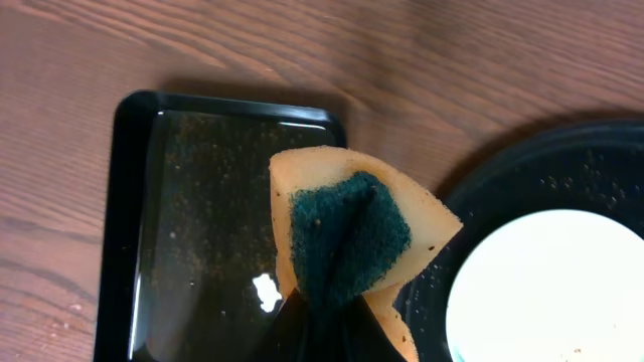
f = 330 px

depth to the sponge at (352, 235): 8.2 centimetres.
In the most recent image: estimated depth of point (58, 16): 30.5 centimetres.
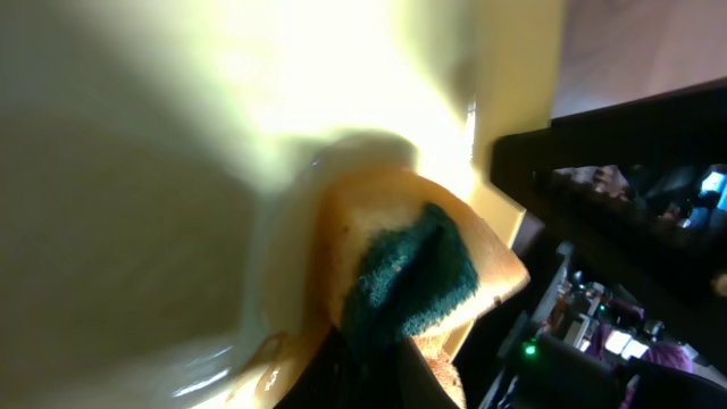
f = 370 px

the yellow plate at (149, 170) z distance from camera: 6.0 centimetres.
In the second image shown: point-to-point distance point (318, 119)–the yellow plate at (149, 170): 3.5 centimetres.
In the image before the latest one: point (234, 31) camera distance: 29.8 centimetres.
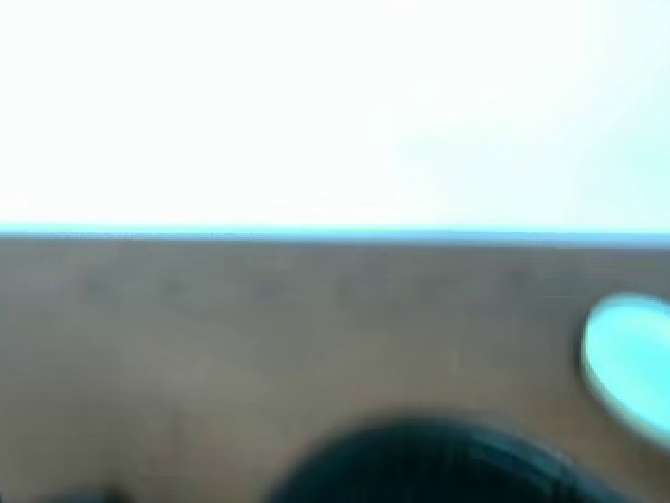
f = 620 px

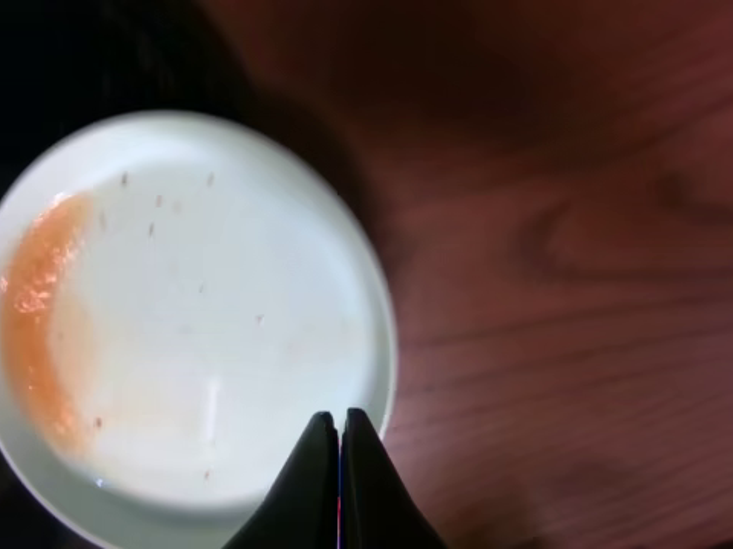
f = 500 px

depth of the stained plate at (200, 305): 20.7 centimetres.
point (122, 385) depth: 21.3 centimetres.
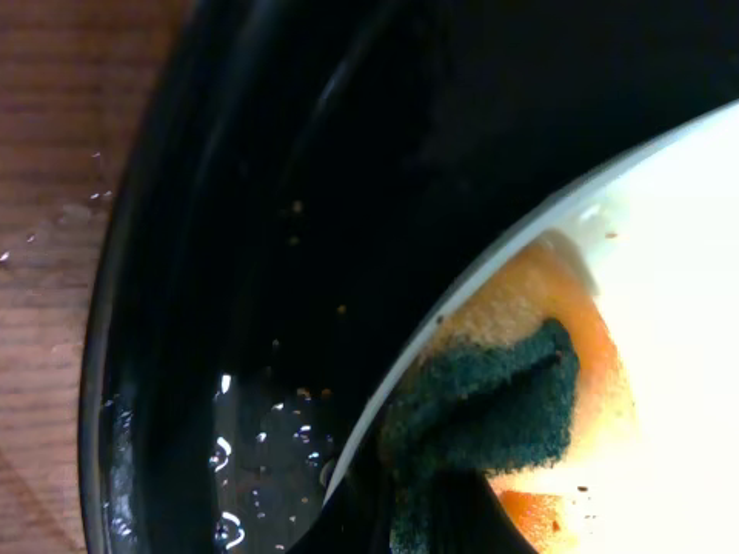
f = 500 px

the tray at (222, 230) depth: 9.0 centimetres.
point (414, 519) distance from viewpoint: 8.1 centimetres.
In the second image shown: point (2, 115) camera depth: 4.5 centimetres.
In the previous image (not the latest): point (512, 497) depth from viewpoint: 25.9 centimetres.
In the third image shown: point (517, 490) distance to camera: 57.2 centimetres.
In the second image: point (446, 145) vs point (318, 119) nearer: Point (318, 119).
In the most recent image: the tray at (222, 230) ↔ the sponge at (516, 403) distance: 6.1 centimetres.
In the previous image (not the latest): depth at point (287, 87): 22.4 centimetres.
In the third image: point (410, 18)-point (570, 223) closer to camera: Point (410, 18).
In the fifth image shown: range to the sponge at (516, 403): 8.8 centimetres.
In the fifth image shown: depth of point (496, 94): 8.5 centimetres.
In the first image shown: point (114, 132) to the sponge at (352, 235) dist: 26.2 centimetres.
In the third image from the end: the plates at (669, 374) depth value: 73.0 centimetres.
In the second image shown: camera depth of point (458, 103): 11.6 centimetres.
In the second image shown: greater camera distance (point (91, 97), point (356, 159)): Point (356, 159).
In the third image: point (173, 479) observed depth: 50.8 centimetres.
